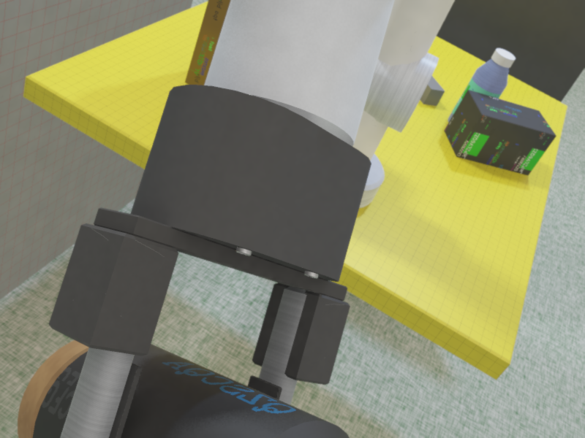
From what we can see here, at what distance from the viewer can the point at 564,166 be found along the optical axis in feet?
9.649

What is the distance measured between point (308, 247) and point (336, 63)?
62mm

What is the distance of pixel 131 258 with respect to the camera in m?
0.194

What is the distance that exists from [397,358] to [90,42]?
1043 mm

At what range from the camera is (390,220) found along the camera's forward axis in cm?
77.4

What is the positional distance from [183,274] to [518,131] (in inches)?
38.28

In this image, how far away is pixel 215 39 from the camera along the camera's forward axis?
2.631ft

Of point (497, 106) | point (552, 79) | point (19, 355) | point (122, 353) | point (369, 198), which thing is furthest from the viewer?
point (552, 79)

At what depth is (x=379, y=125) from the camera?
71.5 centimetres

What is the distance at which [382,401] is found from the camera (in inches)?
62.22

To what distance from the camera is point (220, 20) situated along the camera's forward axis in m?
0.787

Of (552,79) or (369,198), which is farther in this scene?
(552,79)

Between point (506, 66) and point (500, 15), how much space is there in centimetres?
54.9

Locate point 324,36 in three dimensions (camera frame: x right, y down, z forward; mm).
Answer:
(10, -60, 220)

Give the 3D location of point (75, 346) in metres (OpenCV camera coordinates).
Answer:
(-0.083, 0.049, 0.258)

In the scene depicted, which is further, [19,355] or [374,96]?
[19,355]

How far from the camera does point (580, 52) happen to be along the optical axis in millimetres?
1412
